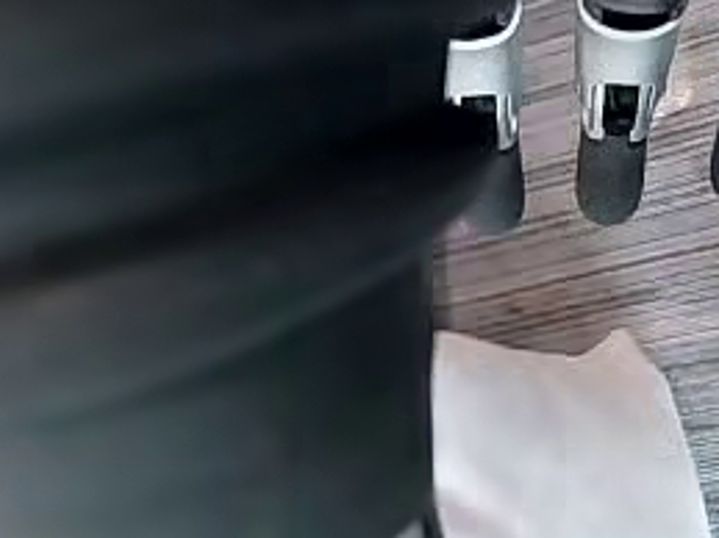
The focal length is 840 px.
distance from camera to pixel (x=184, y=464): 6.4cm.
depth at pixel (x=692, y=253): 55.0cm.
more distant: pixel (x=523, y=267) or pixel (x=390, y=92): Pixel (x=523, y=267).
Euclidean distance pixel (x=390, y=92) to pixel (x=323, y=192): 0.9cm.
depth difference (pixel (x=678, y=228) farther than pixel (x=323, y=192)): 49.9cm.
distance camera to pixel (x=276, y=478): 6.7cm.
